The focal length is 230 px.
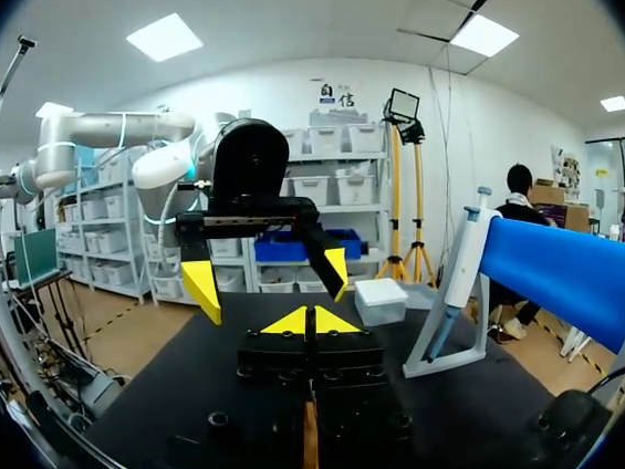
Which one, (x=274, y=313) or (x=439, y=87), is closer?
(x=274, y=313)

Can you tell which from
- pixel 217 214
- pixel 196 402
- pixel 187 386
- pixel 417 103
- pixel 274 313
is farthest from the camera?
pixel 417 103

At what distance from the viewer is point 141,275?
2.06 metres

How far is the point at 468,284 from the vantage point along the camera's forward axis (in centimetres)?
22.2

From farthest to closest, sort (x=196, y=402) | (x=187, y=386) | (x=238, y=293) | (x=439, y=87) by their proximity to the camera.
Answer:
1. (x=439, y=87)
2. (x=238, y=293)
3. (x=187, y=386)
4. (x=196, y=402)

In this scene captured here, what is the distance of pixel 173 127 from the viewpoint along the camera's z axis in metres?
0.54

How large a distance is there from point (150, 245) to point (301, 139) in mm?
1736

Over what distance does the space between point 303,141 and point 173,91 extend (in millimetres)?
2006

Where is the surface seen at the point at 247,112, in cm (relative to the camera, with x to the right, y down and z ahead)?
(-54.1, -100.5, 168.8)

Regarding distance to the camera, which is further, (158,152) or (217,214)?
(158,152)

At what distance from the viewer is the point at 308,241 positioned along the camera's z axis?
0.21 meters

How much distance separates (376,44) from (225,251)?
8.339 ft

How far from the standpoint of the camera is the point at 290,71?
209.9 centimetres

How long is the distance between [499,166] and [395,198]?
75.06 inches

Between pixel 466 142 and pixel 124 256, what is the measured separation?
412.0 centimetres

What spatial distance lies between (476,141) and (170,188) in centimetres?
304.0

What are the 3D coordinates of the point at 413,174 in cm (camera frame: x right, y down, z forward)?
(105.0, -62.1, 222.0)

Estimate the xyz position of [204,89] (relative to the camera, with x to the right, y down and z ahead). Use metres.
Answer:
(-1.289, -1.705, 2.152)

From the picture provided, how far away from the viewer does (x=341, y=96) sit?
6.993 ft

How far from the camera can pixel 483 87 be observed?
2.00 m

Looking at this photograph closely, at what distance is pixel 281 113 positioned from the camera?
7.172 feet

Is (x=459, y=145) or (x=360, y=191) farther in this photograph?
(x=459, y=145)

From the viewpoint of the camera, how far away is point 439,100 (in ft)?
6.81
